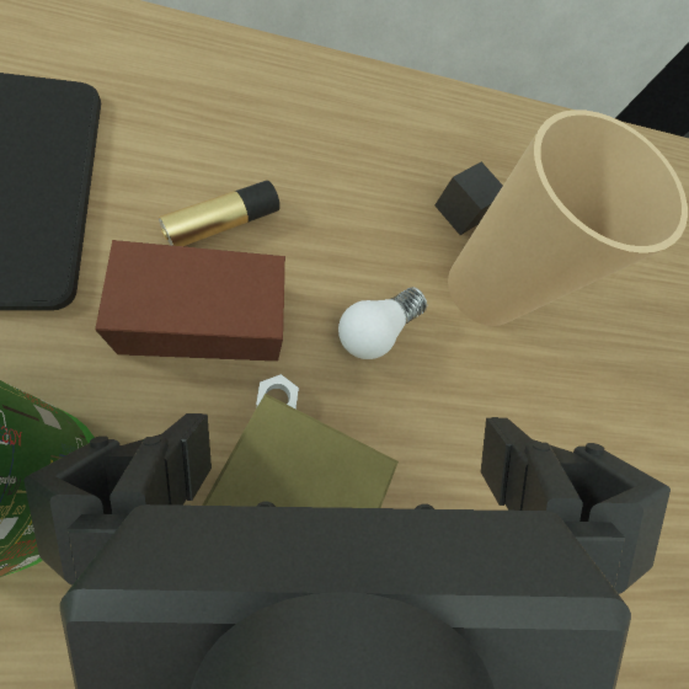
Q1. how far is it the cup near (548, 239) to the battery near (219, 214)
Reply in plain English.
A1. ~0.164 m

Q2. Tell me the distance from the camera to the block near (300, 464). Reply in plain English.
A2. Close to 0.152 m.

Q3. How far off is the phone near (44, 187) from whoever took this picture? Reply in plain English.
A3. About 0.219 m from the camera.

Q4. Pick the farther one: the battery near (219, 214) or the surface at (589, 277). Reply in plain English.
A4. The battery near (219, 214) is farther.

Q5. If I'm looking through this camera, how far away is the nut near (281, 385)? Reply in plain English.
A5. The nut near (281, 385) sits about 0.212 m away.

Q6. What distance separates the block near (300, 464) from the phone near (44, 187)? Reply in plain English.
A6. About 0.202 m apart.

